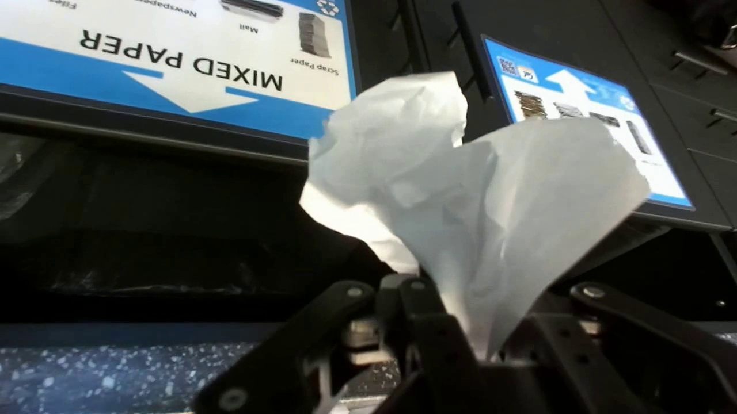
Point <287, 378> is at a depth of 8.8 centimetres.
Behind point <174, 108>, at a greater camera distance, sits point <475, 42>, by 23.0 centimetres.
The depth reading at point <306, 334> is 10.2 centimetres.
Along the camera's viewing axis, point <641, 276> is 65.2 centimetres out.
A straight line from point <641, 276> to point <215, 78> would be 66.0 centimetres long.
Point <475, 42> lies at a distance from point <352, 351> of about 51.5 centimetres.
